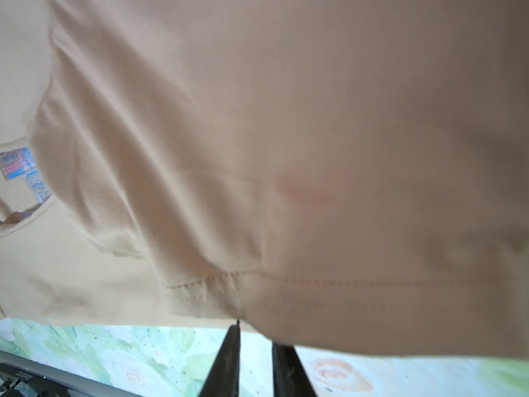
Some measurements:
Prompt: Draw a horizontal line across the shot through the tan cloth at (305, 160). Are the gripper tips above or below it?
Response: below

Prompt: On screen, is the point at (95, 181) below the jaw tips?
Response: no

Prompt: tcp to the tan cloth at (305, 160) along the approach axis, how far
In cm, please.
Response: 1.5 cm

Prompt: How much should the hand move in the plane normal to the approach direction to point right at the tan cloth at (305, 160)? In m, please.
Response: right: 0.018 m, then up: 0.066 m

